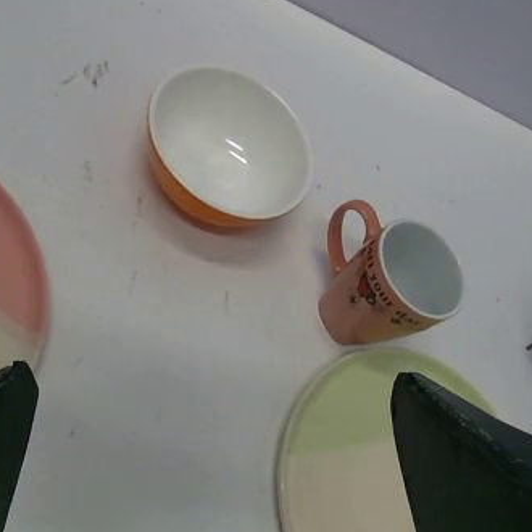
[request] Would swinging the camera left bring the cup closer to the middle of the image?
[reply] no
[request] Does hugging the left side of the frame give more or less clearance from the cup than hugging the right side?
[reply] more
